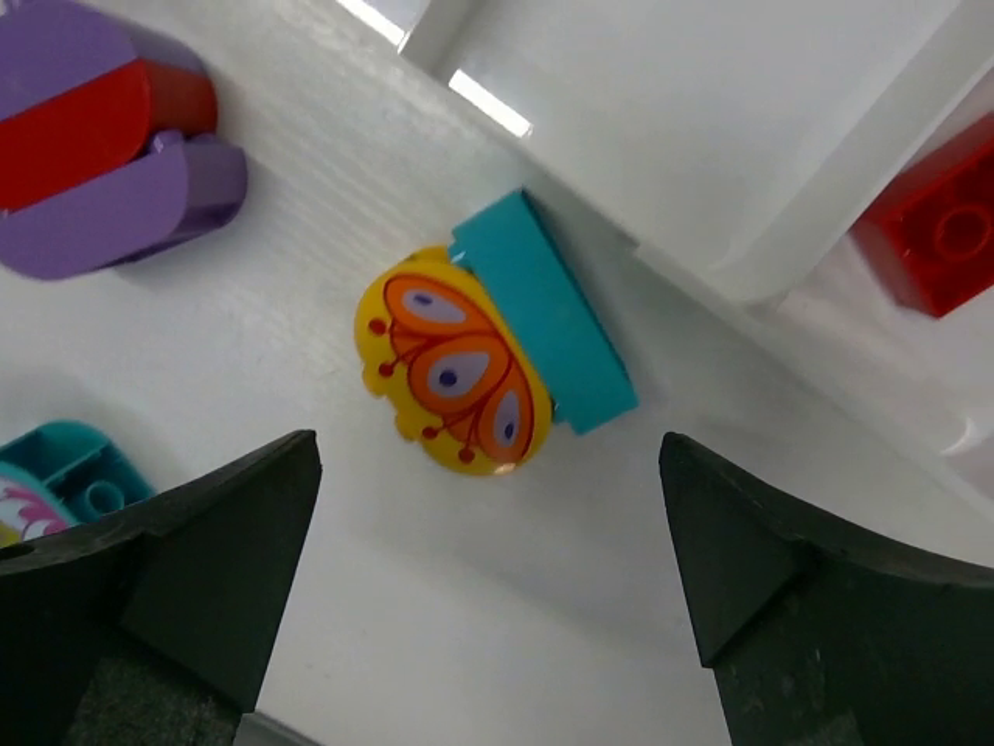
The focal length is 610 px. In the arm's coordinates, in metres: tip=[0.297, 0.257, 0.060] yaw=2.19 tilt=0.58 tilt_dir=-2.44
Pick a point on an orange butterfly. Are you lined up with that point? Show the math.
Orange butterfly: pixel (440, 350)
Spot straight below the gripper: (492, 424)
Offset right in the image ≈ -0.014 m
Offset up in the image ≈ 0.021 m
Image right, in the arm's axes = (cos(yaw), sin(yaw)) = (cos(2.19), sin(2.19)) = (-0.580, 0.814)
Image up, in the arm's axes = (-sin(yaw), cos(yaw)) = (-0.814, -0.580)
Move = offset right * image right + offset up * image up = -0.014 * (-0.580, 0.814) + 0.021 * (-0.814, -0.580) = (-0.009, -0.024) m
New position = tip + move = (0.297, 0.257) + (-0.009, -0.024) = (0.288, 0.233) m
Length of the move = sqrt((-0.009)^2 + (-0.024)^2) = 0.026 m
Lined up (within 0.02 m)? 0.026 >= 0.02, so no
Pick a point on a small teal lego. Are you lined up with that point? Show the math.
Small teal lego: pixel (502, 244)
Spot straight below the gripper: (492, 424)
Offset right in the image ≈ 0.003 m
Offset up in the image ≈ 0.047 m
Image right, in the arm's axes = (cos(yaw), sin(yaw)) = (cos(2.19), sin(2.19)) = (-0.580, 0.814)
Image up, in the arm's axes = (-sin(yaw), cos(yaw)) = (-0.814, -0.580)
Move = offset right * image right + offset up * image up = 0.003 * (-0.580, 0.814) + 0.047 * (-0.814, -0.580) = (-0.040, -0.025) m
New position = tip + move = (0.297, 0.257) + (-0.040, -0.025) = (0.257, 0.232) m
Length of the move = sqrt((-0.040)^2 + (-0.025)^2) = 0.047 m
Lined up (within 0.02 m)? 0.047 >= 0.02, so no
